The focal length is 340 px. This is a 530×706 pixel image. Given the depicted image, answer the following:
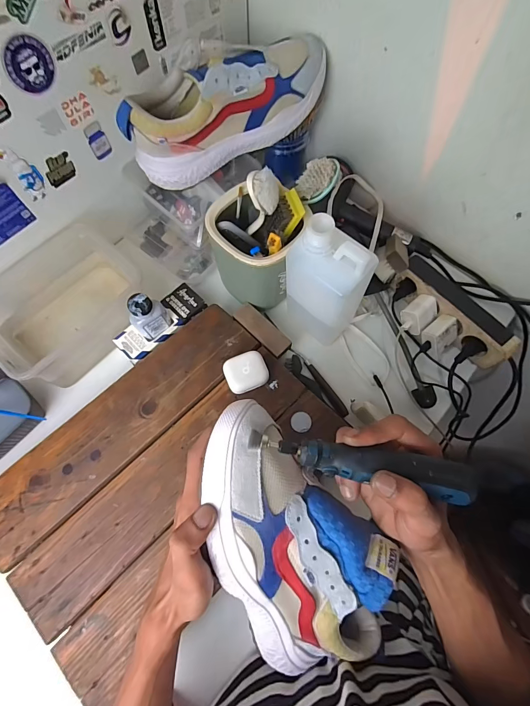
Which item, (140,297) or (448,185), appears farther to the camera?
(448,185)

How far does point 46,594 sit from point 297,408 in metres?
0.363

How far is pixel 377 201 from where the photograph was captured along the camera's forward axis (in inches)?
23.49

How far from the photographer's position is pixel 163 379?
0.469 m

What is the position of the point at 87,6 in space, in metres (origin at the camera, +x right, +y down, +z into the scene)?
(-0.190, -0.371, 0.360)

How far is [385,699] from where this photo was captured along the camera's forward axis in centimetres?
28.4

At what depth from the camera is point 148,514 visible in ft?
1.353

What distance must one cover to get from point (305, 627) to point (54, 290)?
1.803 ft

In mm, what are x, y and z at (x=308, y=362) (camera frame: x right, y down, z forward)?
(66, 14, 516)

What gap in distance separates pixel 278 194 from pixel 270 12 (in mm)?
364

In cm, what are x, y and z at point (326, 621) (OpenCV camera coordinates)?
(5.5, 24.2, 30.3)

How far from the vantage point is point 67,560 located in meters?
0.395

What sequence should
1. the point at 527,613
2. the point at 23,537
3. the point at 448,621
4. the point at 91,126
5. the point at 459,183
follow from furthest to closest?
the point at 527,613 > the point at 459,183 > the point at 91,126 > the point at 23,537 > the point at 448,621

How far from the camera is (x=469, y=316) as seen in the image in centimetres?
49.9

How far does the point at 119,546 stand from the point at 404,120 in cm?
67.6

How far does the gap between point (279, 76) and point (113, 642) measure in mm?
717

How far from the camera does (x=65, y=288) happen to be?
532mm

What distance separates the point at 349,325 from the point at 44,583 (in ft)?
1.704

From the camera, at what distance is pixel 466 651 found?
30.1cm

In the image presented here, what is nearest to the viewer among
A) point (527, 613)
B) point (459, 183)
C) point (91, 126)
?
point (91, 126)

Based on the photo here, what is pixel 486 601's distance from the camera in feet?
0.966

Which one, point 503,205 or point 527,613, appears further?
point 527,613
